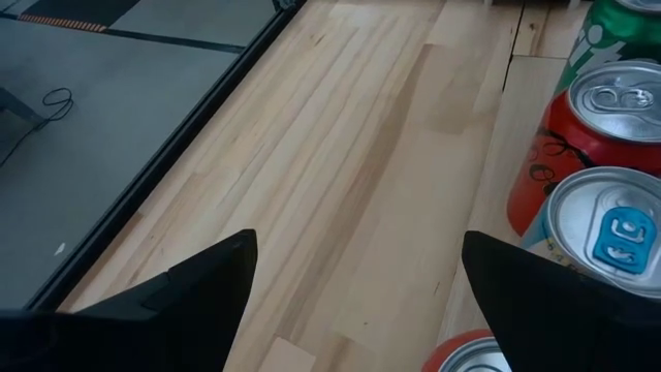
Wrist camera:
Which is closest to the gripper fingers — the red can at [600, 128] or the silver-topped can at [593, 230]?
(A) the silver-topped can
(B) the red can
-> A
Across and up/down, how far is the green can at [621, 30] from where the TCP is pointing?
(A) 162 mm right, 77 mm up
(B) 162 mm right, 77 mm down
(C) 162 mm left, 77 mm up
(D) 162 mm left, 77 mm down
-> A
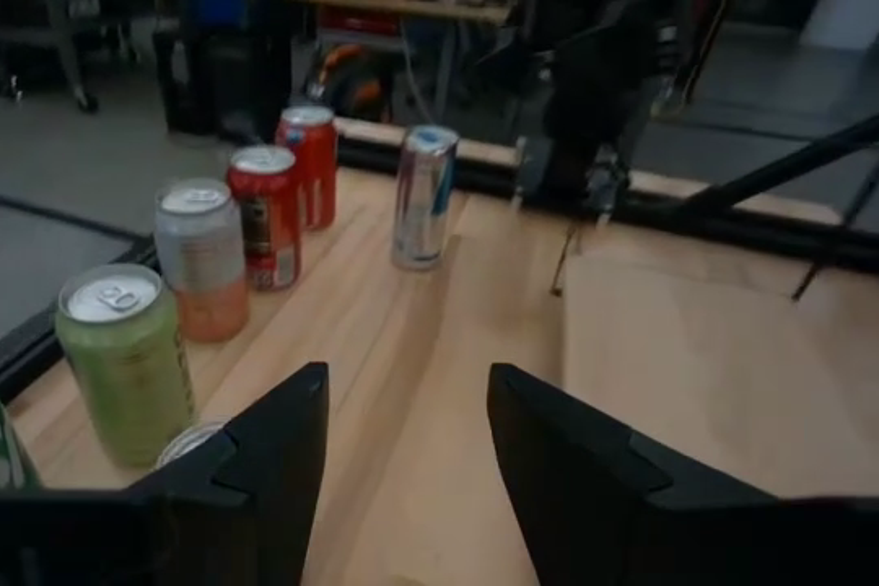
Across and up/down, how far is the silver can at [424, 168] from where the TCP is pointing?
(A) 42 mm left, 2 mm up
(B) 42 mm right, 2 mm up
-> B
